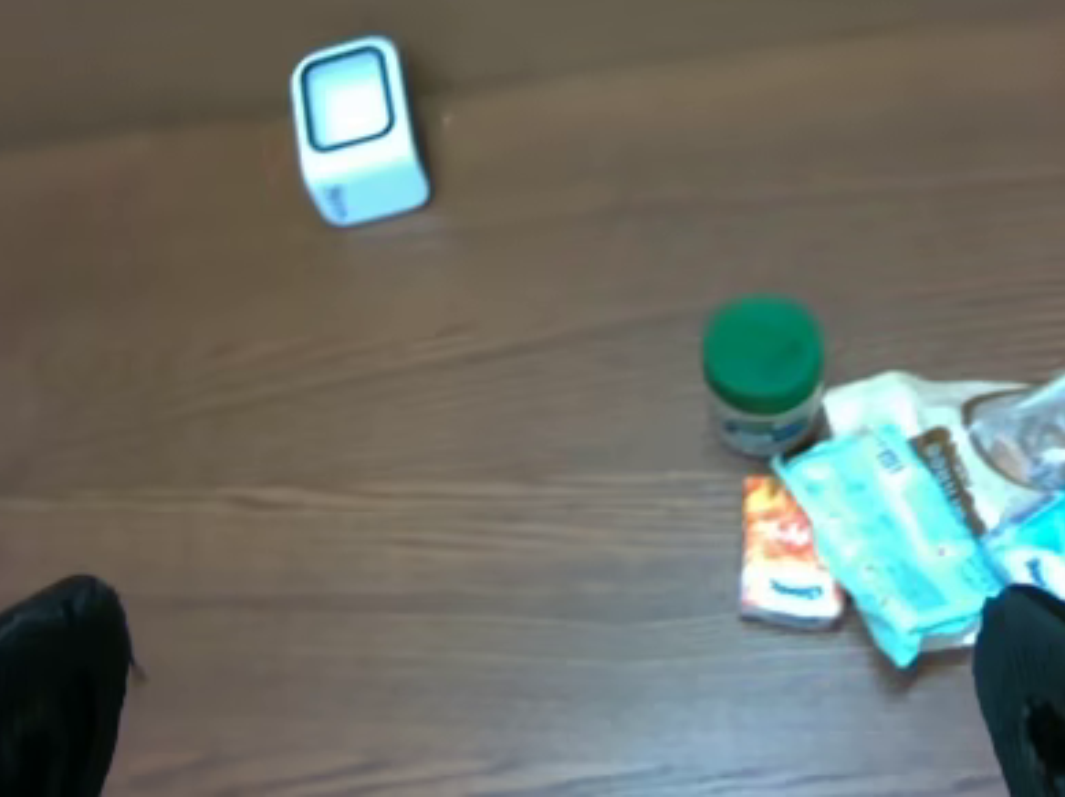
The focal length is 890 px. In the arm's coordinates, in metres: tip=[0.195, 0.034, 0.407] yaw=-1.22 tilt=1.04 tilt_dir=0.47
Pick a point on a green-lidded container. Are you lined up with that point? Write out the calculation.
Green-lidded container: pixel (765, 335)
Going straight down, the gripper lands: below the picture
Gap right in the picture: about 0.045 m
Gap up in the picture: about 0.235 m
Picture right, in the arm's axes = (cos(yaw), sin(yaw)) = (cos(-1.22), sin(-1.22)) = (0.344, -0.939)
Picture up, in the arm's axes = (-sin(yaw), cos(yaw)) = (0.939, 0.344)
Move = gap right * picture right + gap up * picture up = 0.045 * (0.344, -0.939) + 0.235 * (0.939, 0.344) = (0.236, 0.039) m
Target = tip + move = (0.195, 0.034) + (0.236, 0.039) = (0.431, 0.073) m
Distance to move = sqrt(0.236^2 + 0.039^2) = 0.239 m
Lined up (within 0.02 m)? 0.239 >= 0.02, so no
